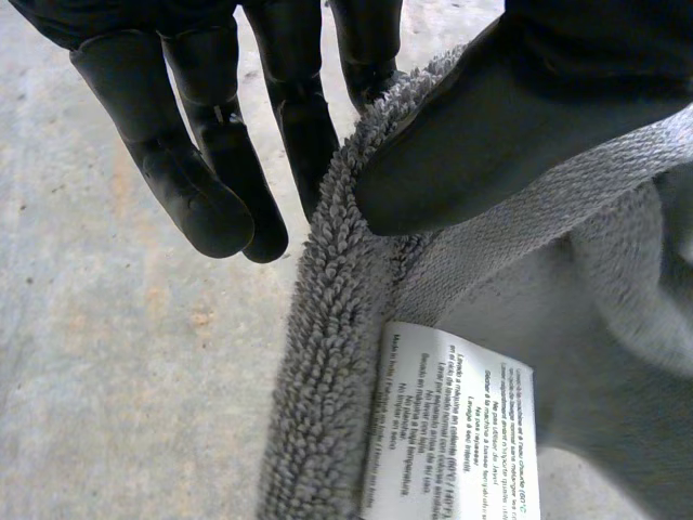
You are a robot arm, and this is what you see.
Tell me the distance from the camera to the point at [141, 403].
The point at [141, 403] sits about 50.4 centimetres away.
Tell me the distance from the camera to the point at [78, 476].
The point at [78, 476] sits about 47.4 centimetres away.
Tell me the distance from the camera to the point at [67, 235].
The point at [67, 235] sits about 52.2 centimetres away.
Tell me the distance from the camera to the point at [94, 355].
The point at [94, 355] sits about 50.2 centimetres away.
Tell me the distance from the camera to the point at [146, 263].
The point at [146, 263] sits about 53.7 centimetres away.
